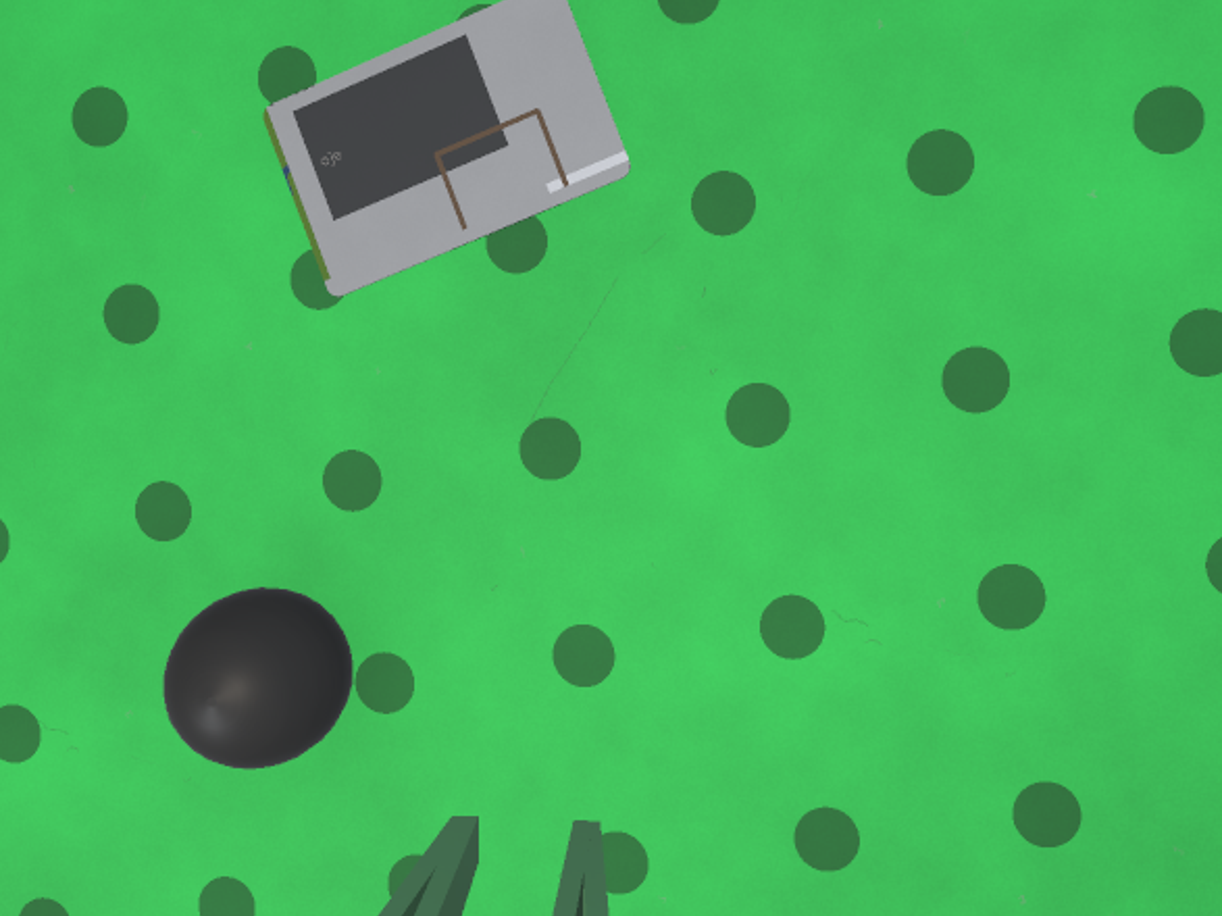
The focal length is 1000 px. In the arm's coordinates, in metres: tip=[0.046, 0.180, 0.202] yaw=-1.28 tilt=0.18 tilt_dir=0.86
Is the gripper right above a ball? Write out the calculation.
Ball: pixel (257, 677)
Going straight down, the gripper lands at: (656, 617)
Error right in the image ≈ -0.085 m
Error up in the image ≈ -0.010 m
Image right, in the arm's axes = (cos(yaw), sin(yaw)) = (cos(-1.28), sin(-1.28)) = (0.287, -0.958)
Image up, in the arm's axes = (-sin(yaw), cos(yaw)) = (0.958, 0.287)
Move = error right · image right + error up · image up = -0.085 · (0.287, -0.958) + (-0.010) · (0.958, 0.287) = (-0.034, 0.079) m
Target = tip + move = (0.046, 0.180) + (-0.034, 0.079) = (0.012, 0.259) m
Distance to move = √((-0.034)² + 0.079²) = 0.086 m
Lined up (within 0.02 m)? 0.086 ≥ 0.02, so no
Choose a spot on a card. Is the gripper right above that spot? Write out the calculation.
Card: pixel (446, 140)
Going straight down, the gripper lands at: (656, 617)
Error right in the image ≈ -0.059 m
Error up in the image ≈ 0.121 m
Image right, in the arm's axes = (cos(yaw), sin(yaw)) = (cos(-1.28), sin(-1.28)) = (0.287, -0.958)
Image up, in the arm's axes = (-sin(yaw), cos(yaw)) = (0.958, 0.287)
Move = error right · image right + error up · image up = -0.059 · (0.287, -0.958) + 0.121 · (0.958, 0.287) = (0.099, 0.091) m
Target = tip + move = (0.046, 0.180) + (0.099, 0.091) = (0.145, 0.271) m
Distance to move = √(0.099² + 0.091²) = 0.134 m
Lined up (within 0.02 m)? 0.134 ≥ 0.02, so no
